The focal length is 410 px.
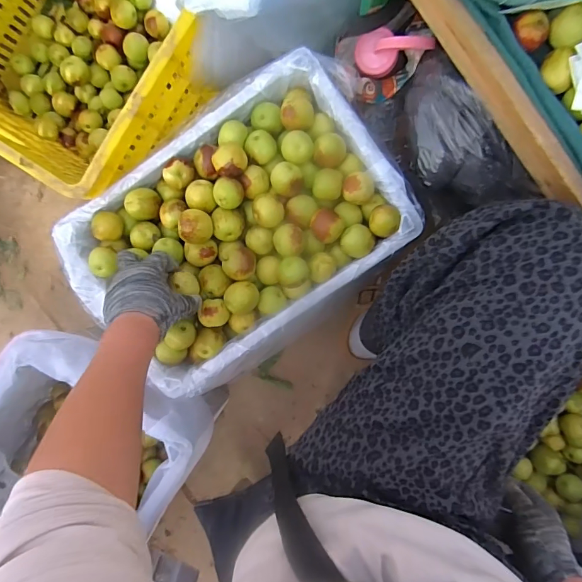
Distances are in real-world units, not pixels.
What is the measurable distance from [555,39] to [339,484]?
46.4cm

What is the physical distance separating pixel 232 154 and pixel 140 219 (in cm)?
15.7

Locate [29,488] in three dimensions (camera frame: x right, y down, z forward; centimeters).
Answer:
(-17.0, 13.0, 27.1)

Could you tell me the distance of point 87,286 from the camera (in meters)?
0.568

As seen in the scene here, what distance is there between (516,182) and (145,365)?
0.490 meters

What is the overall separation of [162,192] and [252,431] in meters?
0.489

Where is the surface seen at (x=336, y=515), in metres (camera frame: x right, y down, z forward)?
(0.041, 0.199, 0.351)

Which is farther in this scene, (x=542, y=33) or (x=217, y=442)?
(x=217, y=442)

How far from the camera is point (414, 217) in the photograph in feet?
1.735

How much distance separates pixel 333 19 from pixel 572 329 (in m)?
0.587

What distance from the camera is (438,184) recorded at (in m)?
0.553

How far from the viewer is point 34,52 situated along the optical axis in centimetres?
75.2

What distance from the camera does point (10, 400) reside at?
61.2 cm

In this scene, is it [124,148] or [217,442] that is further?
[217,442]

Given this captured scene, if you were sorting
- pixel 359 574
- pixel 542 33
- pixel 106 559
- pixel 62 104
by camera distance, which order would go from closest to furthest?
pixel 106 559
pixel 359 574
pixel 542 33
pixel 62 104

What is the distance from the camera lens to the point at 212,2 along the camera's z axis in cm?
49.9

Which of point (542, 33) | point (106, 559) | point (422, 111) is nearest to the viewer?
point (106, 559)

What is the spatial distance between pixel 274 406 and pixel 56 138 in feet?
2.058

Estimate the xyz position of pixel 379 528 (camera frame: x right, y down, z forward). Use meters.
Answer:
(0.075, 0.200, 0.332)

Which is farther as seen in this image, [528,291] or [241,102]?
[241,102]

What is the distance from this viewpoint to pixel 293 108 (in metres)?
0.534

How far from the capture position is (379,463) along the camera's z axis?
0.371 metres

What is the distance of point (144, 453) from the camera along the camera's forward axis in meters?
0.657
